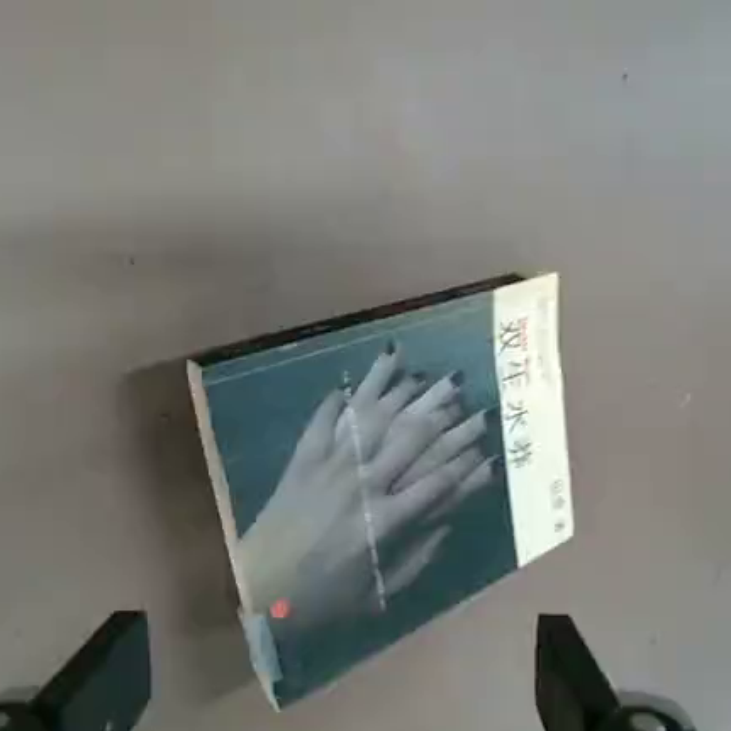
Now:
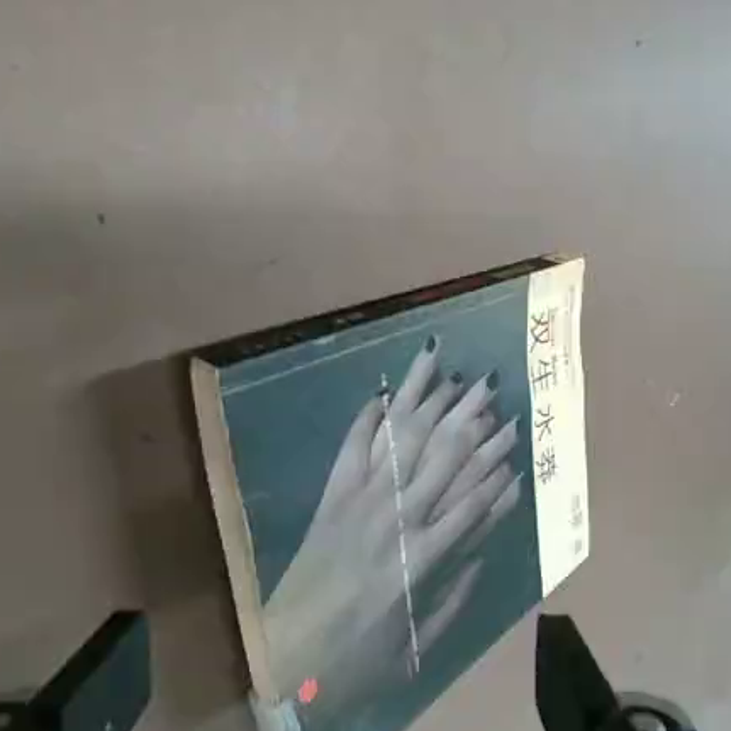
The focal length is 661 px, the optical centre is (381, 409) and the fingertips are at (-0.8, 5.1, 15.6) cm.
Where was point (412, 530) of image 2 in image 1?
[376, 496]
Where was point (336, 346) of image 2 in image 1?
[302, 350]
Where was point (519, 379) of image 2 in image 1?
[487, 377]
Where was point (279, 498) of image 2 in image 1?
[254, 461]
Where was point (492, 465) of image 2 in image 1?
[459, 449]
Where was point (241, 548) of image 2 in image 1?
[224, 497]
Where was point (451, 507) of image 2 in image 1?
[416, 481]
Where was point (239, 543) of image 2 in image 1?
[223, 494]
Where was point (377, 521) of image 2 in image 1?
[341, 486]
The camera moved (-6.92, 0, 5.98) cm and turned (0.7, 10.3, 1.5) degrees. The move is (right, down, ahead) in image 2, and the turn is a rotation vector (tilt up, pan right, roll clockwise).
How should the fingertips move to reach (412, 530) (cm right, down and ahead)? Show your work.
In image 1: (376, 496)
Lens distortion: small
Corrected for the turn = (376, 496) rotated by (-0.7, -10.3, -1.5) degrees = (258, 508)
Shift in x = 258 − 412 = -154 px
Pixels from centre = 258 − 381 = -123 px
Depth = (focal length × move right − pixels from centre × move ahead) / shift = (661 × (-6.92) − (-123) × 5.98) / (-154) = (-4574.12 − (-735.54)) / (-154) = -3838.58 / (-154) = 24.9 cm
Right of the camera = (x − centre x) × depth / focal length = (412 − 381) × 24.9 / 661 = 1.2 cm
Down from the camera = (y − centre y) × depth / focal length = (530 − 409) × 24.9 / 661 = 4.6 cm
Offset = (right, down, depth) − fingertips = (1.2, 4.6, 24.9) − (-0.8, 5.1, 15.6) = (2.0, -0.5, 9.3) cm
Would the fingertips close on that exact spot? no
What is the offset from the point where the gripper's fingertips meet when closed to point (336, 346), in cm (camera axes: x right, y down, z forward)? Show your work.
In image 1: (302, 350)
Lens distortion: small
Corrected for the turn = (302, 350) rotated by (-0.7, -10.3, -1.5) degrees = (176, 360)
Shift in x = 176 − 336 = -160 px
Pixels from centre = 176 − 381 = -205 px
Depth = (focal length × move right − pixels from centre × move ahead) / shift = (661 × (-6.92) − (-205) × 5.98) / (-160) = (-4574.12 − (-1225.9)) / (-160) = -3348.22 / (-160) = 20.9 cm
Right of the camera = (x − centre x) × depth / focal length = (336 − 381) × 20.9 / 661 = -1.4 cm
Down from the camera = (y − centre y) × depth / focal length = (346 − 409) × 20.9 / 661 = -2.0 cm
Offset = (right, down, depth) − fingertips = (-1.4, -2.0, 20.9) − (-0.8, 5.1, 15.6) = (-0.6, -7.1, 5.3) cm
Would the fingertips close on that exact spot? no
